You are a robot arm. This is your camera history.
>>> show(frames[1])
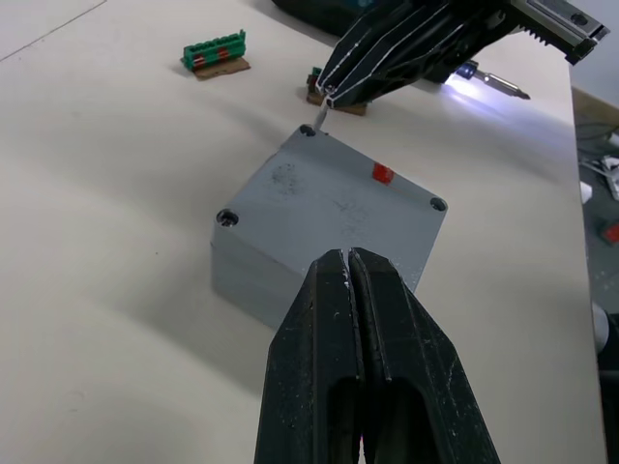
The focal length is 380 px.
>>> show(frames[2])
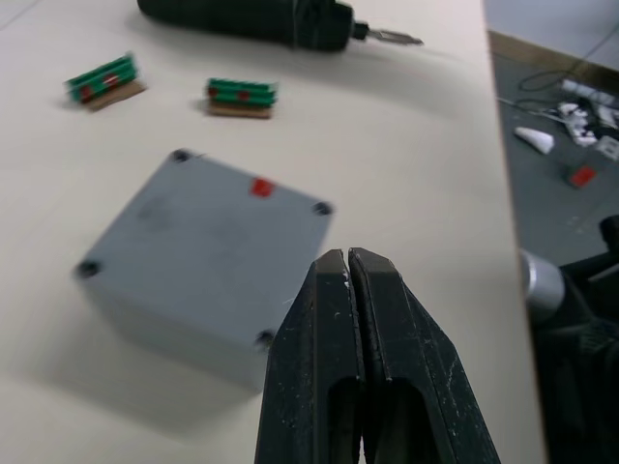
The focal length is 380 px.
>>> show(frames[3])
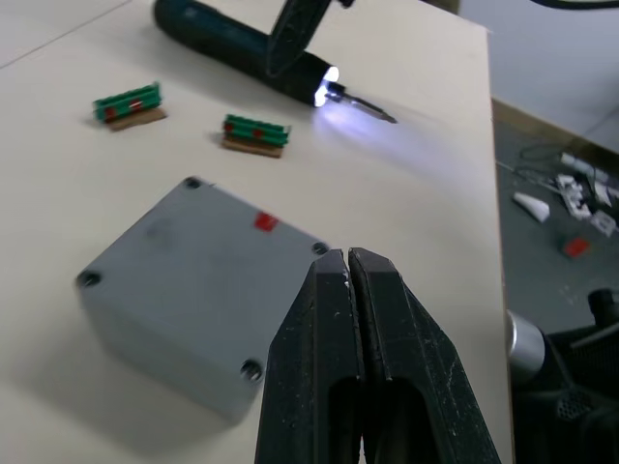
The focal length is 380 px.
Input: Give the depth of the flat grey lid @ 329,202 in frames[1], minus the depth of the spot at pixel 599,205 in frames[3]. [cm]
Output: -128.2 centimeters.
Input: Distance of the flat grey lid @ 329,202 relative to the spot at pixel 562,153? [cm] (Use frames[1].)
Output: About 25.8 centimeters.
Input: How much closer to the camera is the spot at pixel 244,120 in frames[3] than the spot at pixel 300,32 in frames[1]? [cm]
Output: 5.3 centimeters.
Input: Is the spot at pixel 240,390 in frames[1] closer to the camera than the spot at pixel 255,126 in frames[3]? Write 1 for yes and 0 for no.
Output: 1
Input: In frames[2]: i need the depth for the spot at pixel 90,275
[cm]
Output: About 12.2 centimeters.
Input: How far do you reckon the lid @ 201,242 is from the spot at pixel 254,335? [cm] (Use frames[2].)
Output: About 3.9 centimeters.
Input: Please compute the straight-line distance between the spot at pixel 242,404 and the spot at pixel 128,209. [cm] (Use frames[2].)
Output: About 8.8 centimeters.
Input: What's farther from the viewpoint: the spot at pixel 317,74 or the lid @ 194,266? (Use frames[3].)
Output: The spot at pixel 317,74.
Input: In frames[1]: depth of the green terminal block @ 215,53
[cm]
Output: About 25.0 centimeters.
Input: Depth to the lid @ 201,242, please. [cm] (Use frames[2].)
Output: About 13.5 centimeters.
